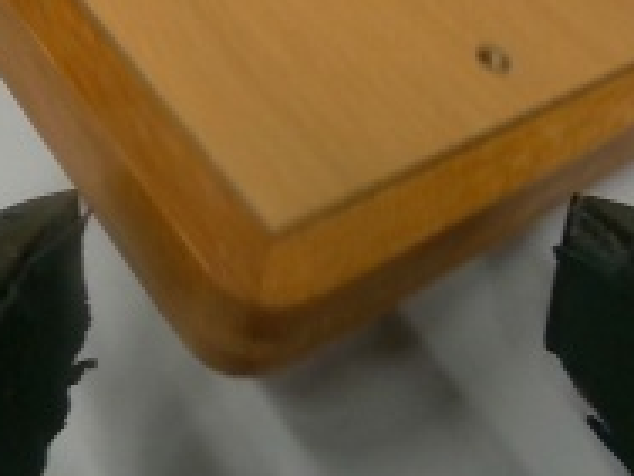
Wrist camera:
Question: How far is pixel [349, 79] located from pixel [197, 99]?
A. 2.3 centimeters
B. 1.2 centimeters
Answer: A

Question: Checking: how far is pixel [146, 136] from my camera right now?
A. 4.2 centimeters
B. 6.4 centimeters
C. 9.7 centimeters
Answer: C

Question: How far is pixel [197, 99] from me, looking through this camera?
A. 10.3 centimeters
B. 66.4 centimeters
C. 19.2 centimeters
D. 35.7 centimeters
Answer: A

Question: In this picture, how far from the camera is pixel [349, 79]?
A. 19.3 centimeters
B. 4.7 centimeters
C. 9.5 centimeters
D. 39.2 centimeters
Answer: C

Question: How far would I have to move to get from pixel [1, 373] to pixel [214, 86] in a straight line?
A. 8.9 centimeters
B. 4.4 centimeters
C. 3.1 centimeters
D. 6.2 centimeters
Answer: B

